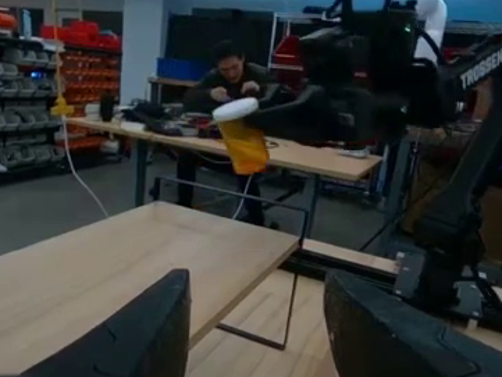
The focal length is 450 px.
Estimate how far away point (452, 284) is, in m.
0.68
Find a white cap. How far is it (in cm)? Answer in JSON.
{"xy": [241, 107], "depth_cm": 44.0}
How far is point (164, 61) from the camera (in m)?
5.06
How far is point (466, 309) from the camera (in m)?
0.67
